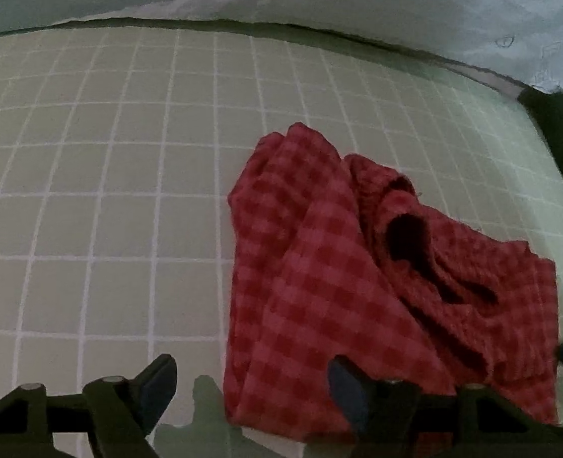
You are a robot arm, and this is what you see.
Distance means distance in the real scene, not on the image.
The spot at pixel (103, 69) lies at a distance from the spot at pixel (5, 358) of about 26 cm.
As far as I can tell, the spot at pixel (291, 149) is 24 cm from the camera.
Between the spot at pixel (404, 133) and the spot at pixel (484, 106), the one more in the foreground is the spot at pixel (404, 133).
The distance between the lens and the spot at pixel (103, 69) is 29 cm.
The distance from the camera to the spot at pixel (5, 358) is 15 cm.
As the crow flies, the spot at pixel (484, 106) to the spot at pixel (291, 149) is 36 cm.
